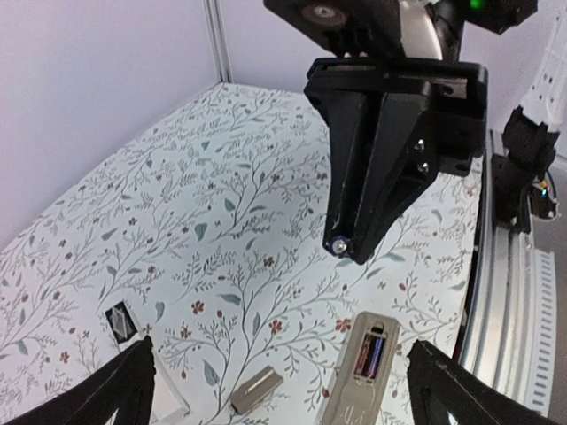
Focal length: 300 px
What is the depth value of the point at 190,371? Reply in plain English.
=> That's 280 mm.
The point at 270,337 farther than the point at 469,91 by? Reply in plain English.
=> Around 189 mm deeper.
Let me check the distance from the point at 529,343 to the point at 473,42. Reply in plain English.
=> Somewhere around 563 mm.
The point at 201,65 — depth? Reply in plain English.
=> About 767 mm from the camera.
